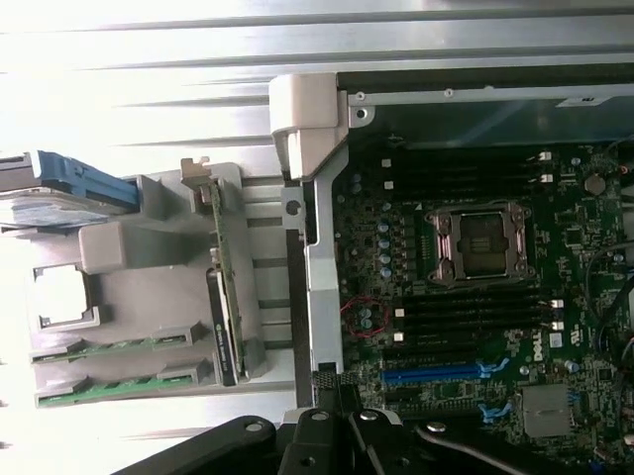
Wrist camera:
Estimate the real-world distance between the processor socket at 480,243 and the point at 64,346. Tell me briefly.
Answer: About 15.3 inches, straight-line.
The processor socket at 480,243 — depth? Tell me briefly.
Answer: Maybe 14.3 inches.
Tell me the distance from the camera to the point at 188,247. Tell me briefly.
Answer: I'd say 14.6 inches.
